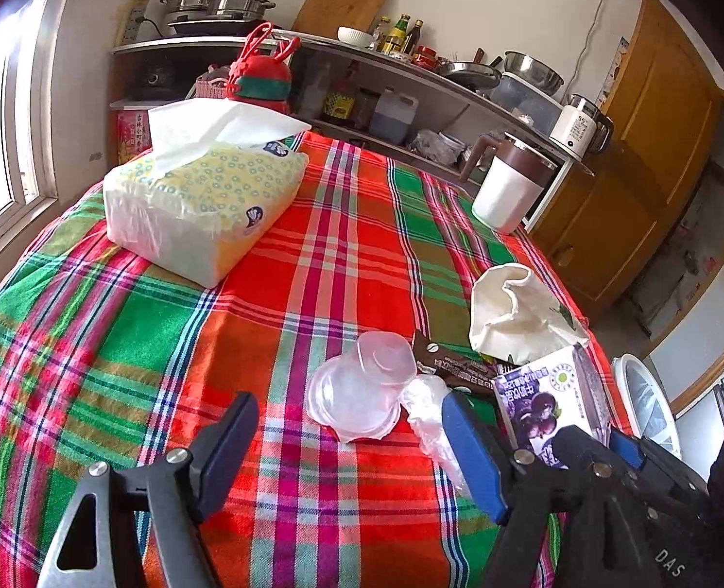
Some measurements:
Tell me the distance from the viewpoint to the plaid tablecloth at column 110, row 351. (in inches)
4in.
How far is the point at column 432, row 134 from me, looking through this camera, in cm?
108cm.
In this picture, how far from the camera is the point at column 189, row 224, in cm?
13cm.
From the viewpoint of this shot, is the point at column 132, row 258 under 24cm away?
Yes.
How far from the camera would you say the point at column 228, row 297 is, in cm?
16cm.
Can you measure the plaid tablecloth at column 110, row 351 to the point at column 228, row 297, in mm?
74mm.
